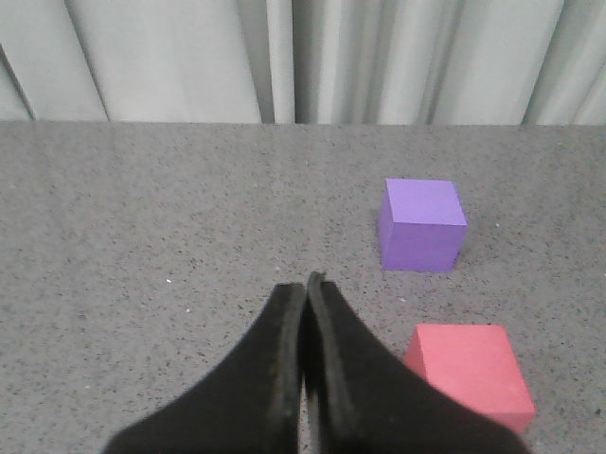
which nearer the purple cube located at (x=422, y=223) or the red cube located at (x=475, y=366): the red cube
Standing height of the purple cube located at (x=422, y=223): 6.1 centimeters
